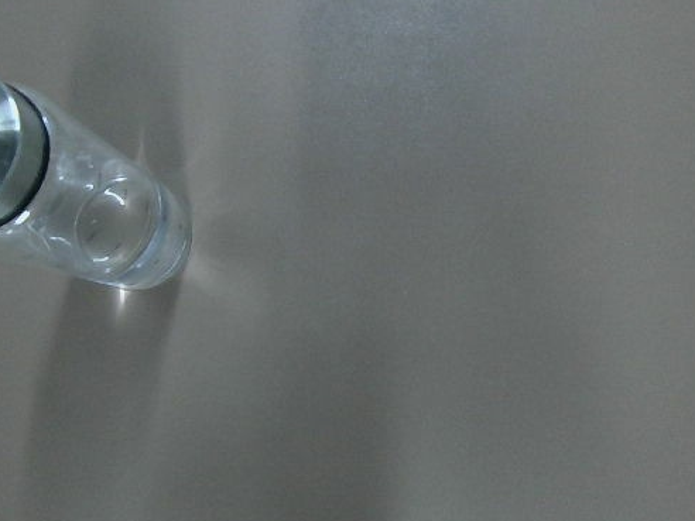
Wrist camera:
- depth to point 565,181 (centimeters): 35.2
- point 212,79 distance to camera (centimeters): 36.7
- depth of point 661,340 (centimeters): 34.1
